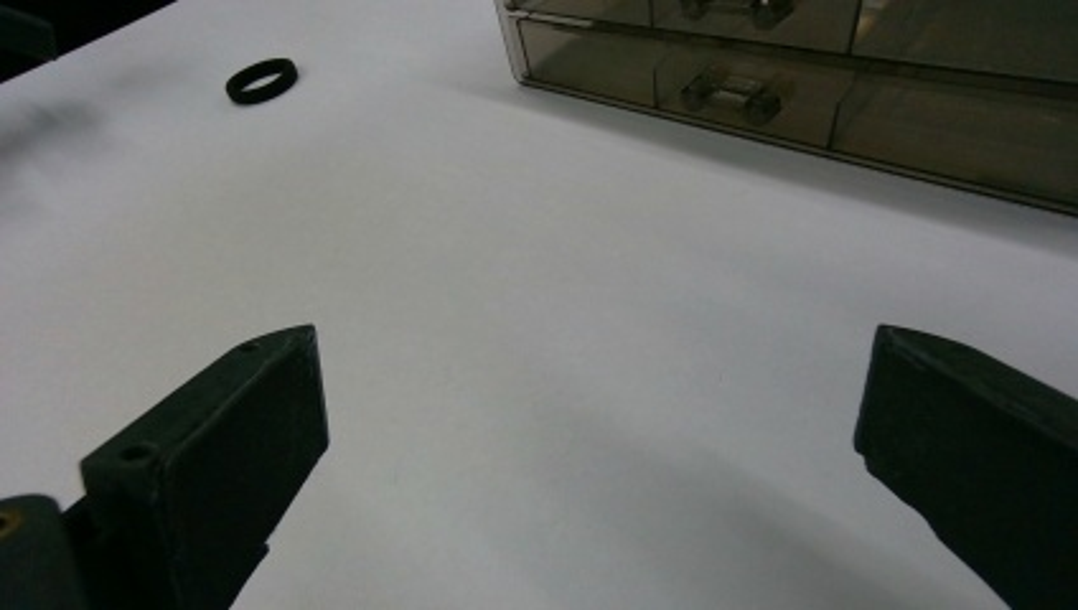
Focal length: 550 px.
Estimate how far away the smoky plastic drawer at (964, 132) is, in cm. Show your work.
True span: about 2.8 cm
Opposite edges: (953, 176), (976, 87)
Span in pixels = sqrt((976 - 953)^2 + (176 - 87)^2) = 92 px
Distance from the camera = focal length * true span / span in pixels = 550 * 2.8 / 92 = 16.7 cm
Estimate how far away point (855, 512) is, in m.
0.122
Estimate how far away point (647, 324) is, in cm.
16.7
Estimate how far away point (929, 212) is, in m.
0.173
